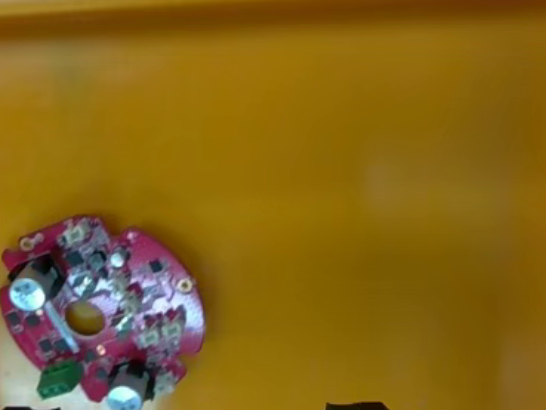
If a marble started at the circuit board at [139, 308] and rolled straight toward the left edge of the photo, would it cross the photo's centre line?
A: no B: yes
A
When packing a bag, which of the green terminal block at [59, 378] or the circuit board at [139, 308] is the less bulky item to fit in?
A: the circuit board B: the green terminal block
B
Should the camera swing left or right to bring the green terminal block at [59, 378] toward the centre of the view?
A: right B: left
B
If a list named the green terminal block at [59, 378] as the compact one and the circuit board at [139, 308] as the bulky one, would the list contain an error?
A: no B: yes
A
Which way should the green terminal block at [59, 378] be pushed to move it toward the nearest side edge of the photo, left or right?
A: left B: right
A
